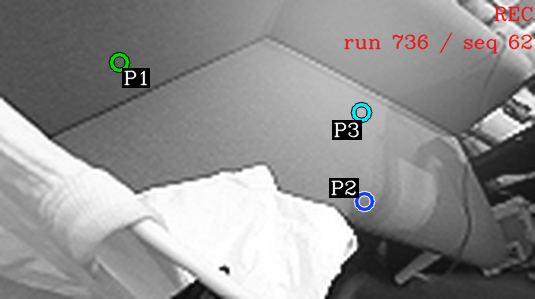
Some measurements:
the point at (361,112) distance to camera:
861 mm
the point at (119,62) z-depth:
455 mm
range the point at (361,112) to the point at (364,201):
305 mm
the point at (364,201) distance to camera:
682 mm
